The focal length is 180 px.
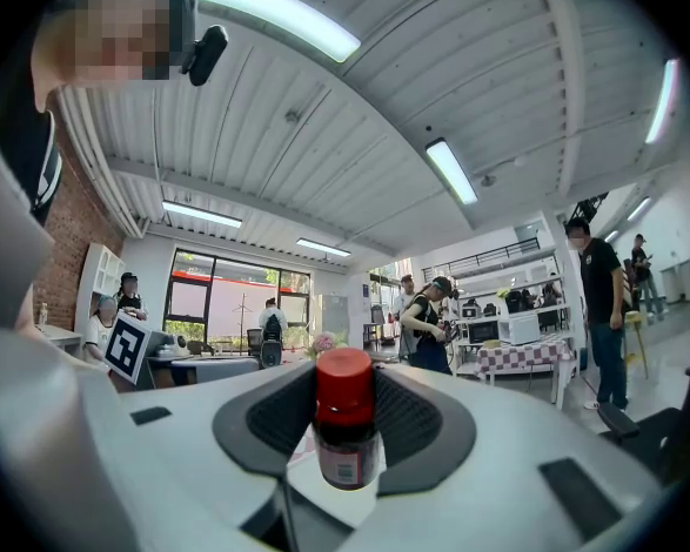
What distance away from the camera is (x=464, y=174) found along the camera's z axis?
1.531 meters

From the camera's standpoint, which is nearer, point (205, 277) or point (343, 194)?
point (343, 194)

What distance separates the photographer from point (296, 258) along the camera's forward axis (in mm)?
4695

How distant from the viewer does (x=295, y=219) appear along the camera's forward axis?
2.784m

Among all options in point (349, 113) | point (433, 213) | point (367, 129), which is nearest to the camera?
point (349, 113)

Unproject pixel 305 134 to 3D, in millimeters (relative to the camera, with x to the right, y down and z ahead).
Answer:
(-412, -1467, 1508)

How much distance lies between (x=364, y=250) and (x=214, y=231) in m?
3.547

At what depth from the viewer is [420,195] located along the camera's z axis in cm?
243.8

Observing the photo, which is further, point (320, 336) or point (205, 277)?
point (205, 277)

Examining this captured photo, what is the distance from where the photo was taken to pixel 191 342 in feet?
8.306

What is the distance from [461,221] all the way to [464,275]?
3.420ft

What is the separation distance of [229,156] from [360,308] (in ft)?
15.946

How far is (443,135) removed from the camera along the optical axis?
1459 millimetres

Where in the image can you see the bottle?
(346, 435)

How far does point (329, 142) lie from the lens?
163.3 centimetres

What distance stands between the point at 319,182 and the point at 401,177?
1118 millimetres

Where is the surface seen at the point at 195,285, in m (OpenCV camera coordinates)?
(-3.382, 0.246, 3.305)

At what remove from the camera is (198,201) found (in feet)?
7.451
